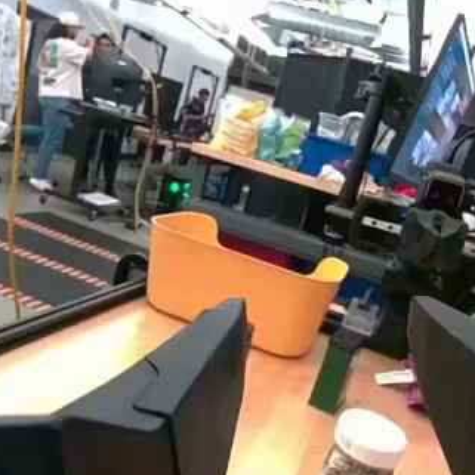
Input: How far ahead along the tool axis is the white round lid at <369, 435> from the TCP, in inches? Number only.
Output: 5.7
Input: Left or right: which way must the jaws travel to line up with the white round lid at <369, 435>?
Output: right
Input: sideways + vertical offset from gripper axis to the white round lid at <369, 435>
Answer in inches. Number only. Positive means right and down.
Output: (1.8, 6.4)
